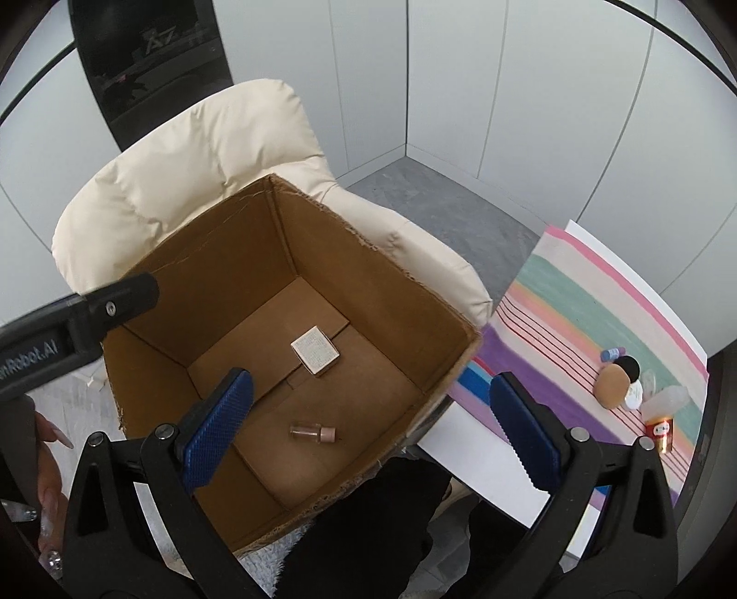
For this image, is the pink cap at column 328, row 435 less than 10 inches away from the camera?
no

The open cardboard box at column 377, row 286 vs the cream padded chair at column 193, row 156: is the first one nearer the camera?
yes

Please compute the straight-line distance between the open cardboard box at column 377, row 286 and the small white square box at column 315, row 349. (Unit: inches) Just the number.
5.2

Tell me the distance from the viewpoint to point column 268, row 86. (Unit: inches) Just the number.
14.3

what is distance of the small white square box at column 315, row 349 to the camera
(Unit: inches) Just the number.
13.9

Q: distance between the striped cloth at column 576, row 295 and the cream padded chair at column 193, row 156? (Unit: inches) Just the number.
26.7

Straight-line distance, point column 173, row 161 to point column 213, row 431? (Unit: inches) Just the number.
17.6

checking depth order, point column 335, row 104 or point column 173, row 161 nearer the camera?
point column 173, row 161

